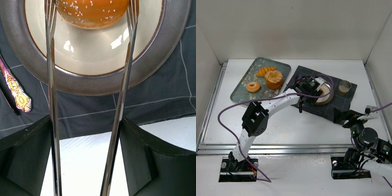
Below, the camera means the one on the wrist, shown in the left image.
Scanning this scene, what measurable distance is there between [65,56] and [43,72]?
1.36 inches

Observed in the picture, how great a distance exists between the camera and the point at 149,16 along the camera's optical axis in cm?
19.3

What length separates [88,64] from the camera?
0.208 metres

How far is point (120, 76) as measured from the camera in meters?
0.200

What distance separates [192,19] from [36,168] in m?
0.232

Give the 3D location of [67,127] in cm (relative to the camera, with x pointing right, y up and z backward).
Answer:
(-4.3, -4.3, -22.5)

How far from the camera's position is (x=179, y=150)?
0.071 m

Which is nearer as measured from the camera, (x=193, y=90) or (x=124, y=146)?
(x=124, y=146)

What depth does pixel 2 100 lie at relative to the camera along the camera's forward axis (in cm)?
23.4

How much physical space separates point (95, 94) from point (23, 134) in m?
0.115

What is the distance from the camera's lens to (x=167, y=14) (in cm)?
18.5

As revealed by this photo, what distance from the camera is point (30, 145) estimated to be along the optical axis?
0.304 ft

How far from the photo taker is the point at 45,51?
0.205 m

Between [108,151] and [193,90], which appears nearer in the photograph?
[193,90]

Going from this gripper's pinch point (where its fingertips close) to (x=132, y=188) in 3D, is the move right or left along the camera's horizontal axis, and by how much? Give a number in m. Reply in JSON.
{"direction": "right", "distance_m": 0.033}

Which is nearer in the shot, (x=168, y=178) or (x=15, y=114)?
(x=168, y=178)

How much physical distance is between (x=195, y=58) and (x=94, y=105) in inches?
5.65

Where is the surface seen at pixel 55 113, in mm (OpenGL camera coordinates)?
(-60, -22, -222)

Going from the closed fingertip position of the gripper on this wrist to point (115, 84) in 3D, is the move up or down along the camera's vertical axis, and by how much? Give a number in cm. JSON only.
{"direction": "up", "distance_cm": 3.6}

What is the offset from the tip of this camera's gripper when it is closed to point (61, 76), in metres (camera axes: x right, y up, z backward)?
(-0.036, 0.047, -0.054)

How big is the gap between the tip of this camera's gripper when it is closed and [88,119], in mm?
75

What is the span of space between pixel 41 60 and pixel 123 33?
10.8 centimetres

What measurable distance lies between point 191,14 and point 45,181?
12.63 inches

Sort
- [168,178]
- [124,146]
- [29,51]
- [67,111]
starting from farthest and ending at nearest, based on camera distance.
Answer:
[67,111] → [29,51] → [124,146] → [168,178]

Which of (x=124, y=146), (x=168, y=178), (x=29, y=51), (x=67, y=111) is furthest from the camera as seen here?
(x=67, y=111)

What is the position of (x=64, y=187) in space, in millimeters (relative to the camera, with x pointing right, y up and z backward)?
(-55, -149, -259)

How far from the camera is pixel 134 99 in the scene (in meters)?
0.217
